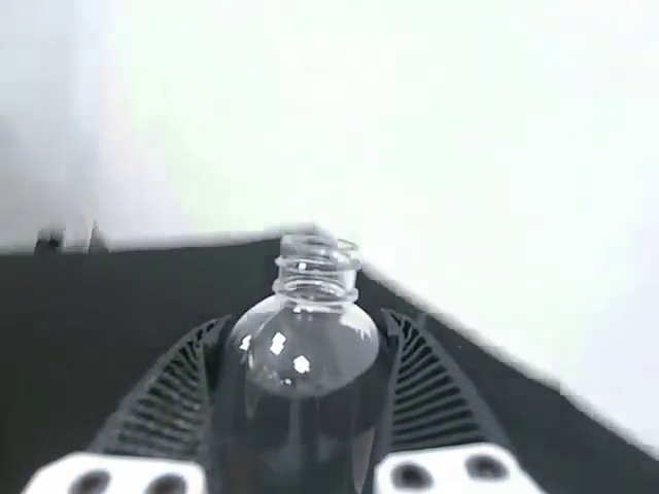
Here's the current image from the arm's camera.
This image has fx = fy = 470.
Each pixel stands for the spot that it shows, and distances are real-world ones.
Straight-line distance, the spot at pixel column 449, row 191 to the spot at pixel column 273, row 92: twenty-three centimetres.
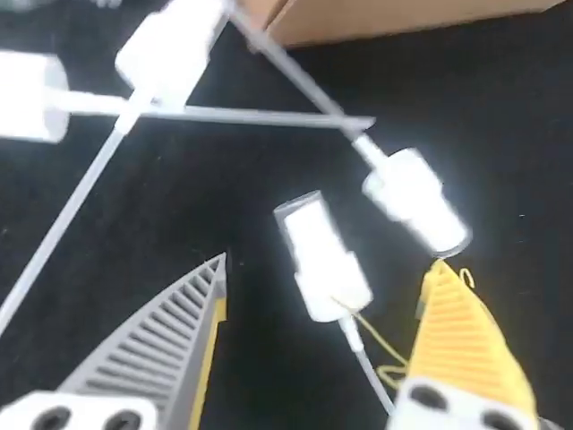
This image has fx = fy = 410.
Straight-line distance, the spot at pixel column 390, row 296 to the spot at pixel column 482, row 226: six centimetres.
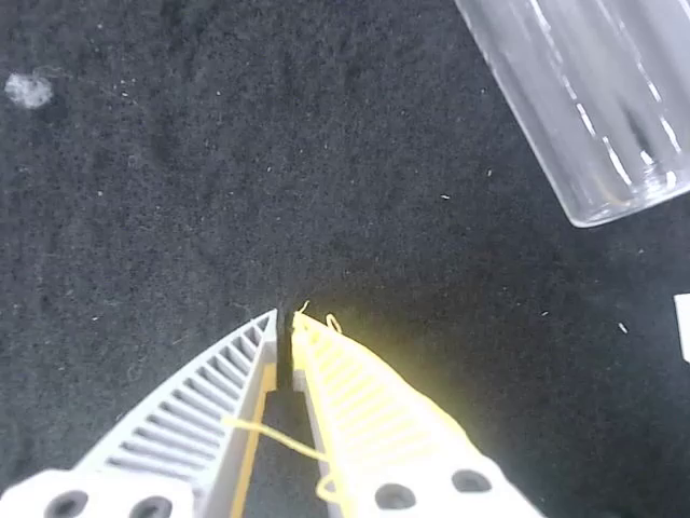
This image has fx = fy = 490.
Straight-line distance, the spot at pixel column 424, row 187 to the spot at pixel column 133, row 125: nine centimetres.
